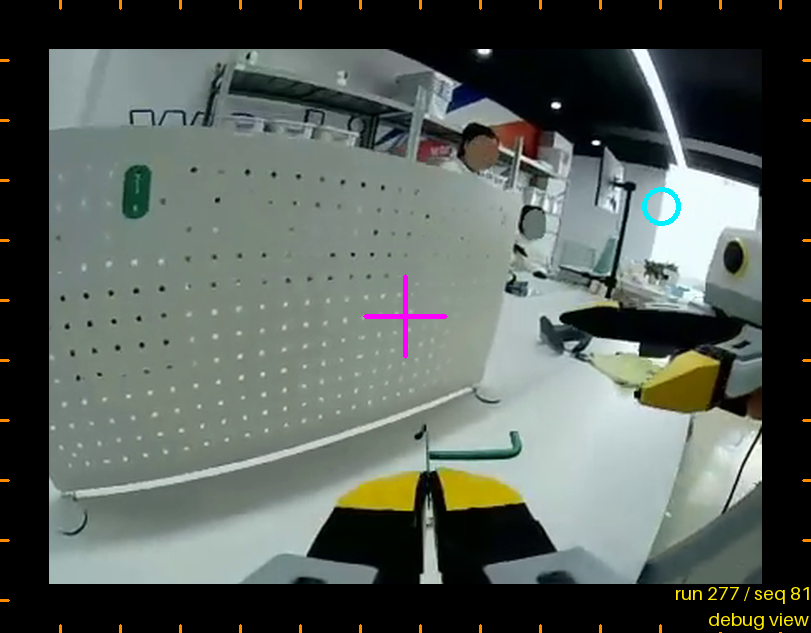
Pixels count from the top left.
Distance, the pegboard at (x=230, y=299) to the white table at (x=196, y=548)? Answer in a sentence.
Going straight from the pegboard at (x=230, y=299) to the white table at (x=196, y=548) covers 0.256m.
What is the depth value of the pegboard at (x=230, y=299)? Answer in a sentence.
The range from the camera to the pegboard at (x=230, y=299) is 0.307m.
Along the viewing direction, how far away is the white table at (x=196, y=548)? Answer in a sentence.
Judging by eye, the white table at (x=196, y=548) is 0.245m from the camera.
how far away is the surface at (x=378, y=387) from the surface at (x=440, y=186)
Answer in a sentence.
The estimated distance from the surface at (x=378, y=387) to the surface at (x=440, y=186) is 0.282m.
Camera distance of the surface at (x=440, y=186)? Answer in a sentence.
The distance between the lens and the surface at (x=440, y=186) is 0.426m.
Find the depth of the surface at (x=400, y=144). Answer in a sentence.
The distance between the lens and the surface at (x=400, y=144) is 3.089m.
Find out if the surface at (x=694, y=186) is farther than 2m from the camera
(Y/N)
Y.
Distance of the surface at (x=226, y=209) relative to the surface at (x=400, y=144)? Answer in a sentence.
The real-world distance between the surface at (x=400, y=144) and the surface at (x=226, y=209) is approximately 3.215m.
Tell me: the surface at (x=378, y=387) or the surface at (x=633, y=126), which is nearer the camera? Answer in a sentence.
From the camera's viewpoint, the closer of the surface at (x=378, y=387) and the surface at (x=633, y=126) is the surface at (x=378, y=387).
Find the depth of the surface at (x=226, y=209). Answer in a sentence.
The estimated depth of the surface at (x=226, y=209) from the camera is 0.274m.
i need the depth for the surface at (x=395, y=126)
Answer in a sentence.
The distance between the lens and the surface at (x=395, y=126) is 3.002m.
